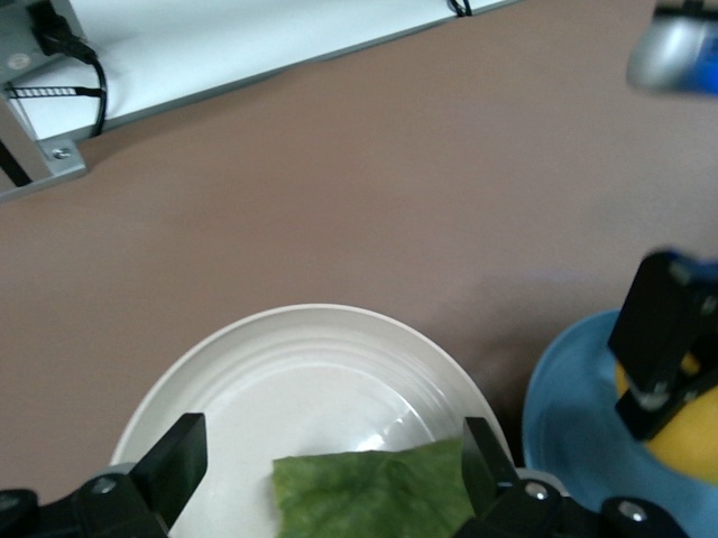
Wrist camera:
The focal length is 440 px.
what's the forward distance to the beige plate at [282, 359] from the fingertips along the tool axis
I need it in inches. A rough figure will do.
4
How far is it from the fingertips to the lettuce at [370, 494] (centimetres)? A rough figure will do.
6
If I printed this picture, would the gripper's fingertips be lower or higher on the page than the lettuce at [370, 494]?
higher
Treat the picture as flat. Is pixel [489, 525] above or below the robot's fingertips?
below
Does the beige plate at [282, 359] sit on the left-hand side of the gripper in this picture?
yes
